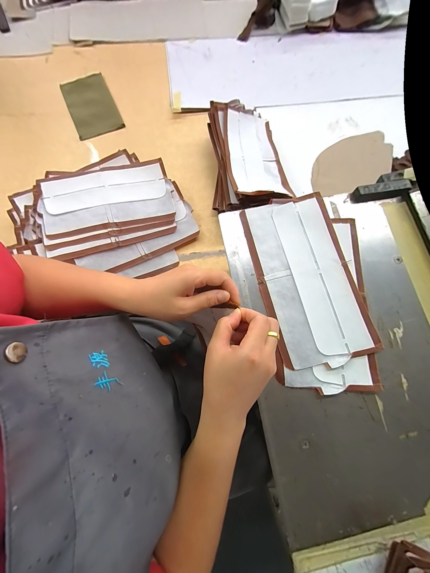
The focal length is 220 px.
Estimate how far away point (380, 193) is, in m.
0.309
